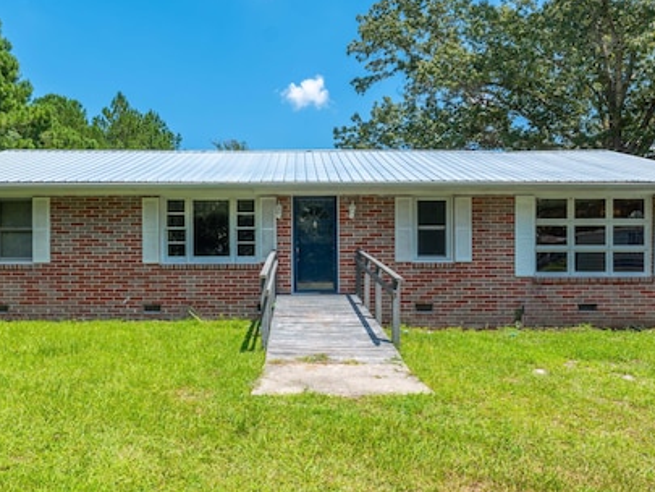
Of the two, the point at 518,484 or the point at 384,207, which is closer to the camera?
the point at 518,484

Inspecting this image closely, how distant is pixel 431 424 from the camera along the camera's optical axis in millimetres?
4159

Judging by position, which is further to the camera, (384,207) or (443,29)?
(443,29)

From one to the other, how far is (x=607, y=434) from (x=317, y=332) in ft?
12.8

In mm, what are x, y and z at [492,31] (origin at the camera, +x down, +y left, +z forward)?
(-7947, -6095, 19114)

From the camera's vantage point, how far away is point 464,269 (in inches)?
381

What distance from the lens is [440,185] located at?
916 cm

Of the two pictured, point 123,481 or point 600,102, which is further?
point 600,102

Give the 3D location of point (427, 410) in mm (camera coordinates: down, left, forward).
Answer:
(1479, -895, 4509)

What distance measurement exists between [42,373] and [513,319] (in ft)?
26.2

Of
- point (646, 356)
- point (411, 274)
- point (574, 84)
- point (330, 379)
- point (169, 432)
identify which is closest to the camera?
point (169, 432)

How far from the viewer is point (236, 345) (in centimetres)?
696

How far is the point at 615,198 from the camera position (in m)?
9.95

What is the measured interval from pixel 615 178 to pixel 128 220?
905 centimetres

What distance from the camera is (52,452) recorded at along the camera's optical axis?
3442 mm

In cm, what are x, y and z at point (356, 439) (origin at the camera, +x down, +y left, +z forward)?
(149, -22, 382)

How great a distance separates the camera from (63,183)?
8666 millimetres

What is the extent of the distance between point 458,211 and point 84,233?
7.13m

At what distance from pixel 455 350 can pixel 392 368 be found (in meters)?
1.68

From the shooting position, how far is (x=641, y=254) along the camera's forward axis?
9.97 metres

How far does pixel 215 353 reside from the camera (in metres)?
6.40

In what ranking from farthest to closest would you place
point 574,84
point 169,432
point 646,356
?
point 574,84 → point 646,356 → point 169,432

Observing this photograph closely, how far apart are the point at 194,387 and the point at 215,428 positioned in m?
1.18
